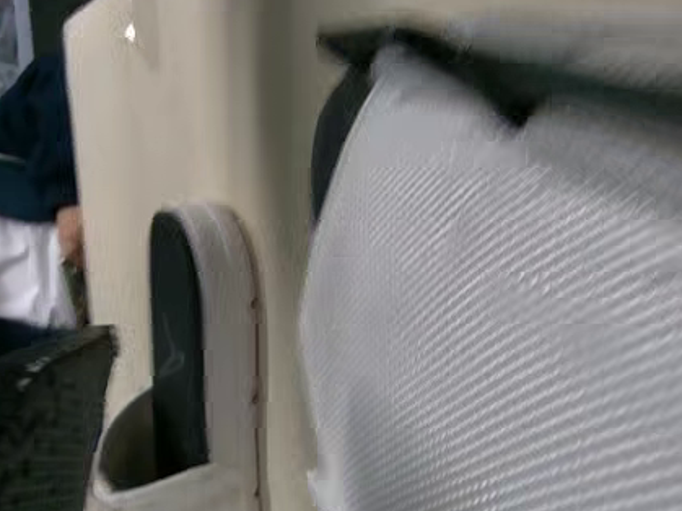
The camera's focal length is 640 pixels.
depth of the spot at pixel (384, 270)
a) 103 millimetres
b) 197 millimetres
a
Tell me how far into the scene the spot at pixel (104, 352) sits, measured from the camera.
a) 180 millimetres
b) 336 millimetres
c) 96 millimetres
c
Which is more close to camera, the spot at pixel (394, 332) or the spot at pixel (161, 218)?
a) the spot at pixel (161, 218)
b) the spot at pixel (394, 332)
b
Give me the range from the camera to the spot at pixel (231, 474).
a) 285 millimetres
b) 138 millimetres
c) 96 millimetres
d) 199 millimetres
a
So is the spot at pixel (528, 244) further from the camera than 50 millimetres, would you say?
a) Yes
b) No
a
Please give distance of the spot at pixel (394, 332) from the spot at pixel (231, 474).
a) 468 millimetres
b) 1024 millimetres
c) 214 millimetres
c
Looking at this photo, what's the depth of the spot at pixel (453, 254)?
a) 88 millimetres
b) 56 millimetres
a
